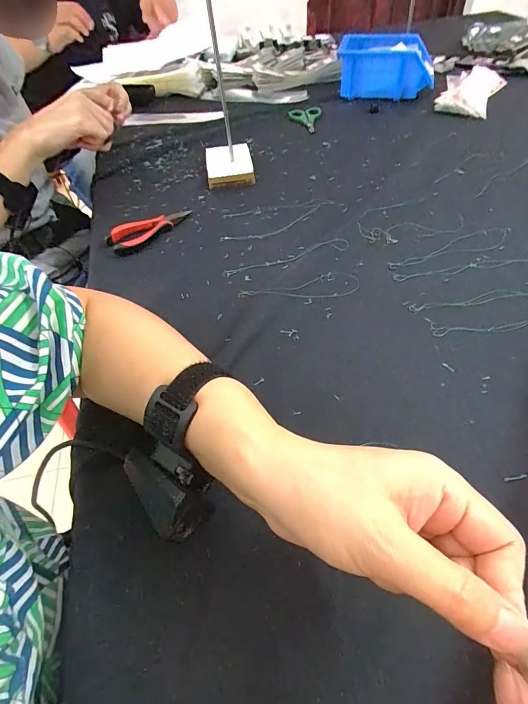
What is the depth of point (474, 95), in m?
0.69
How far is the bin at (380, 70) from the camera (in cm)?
71.7
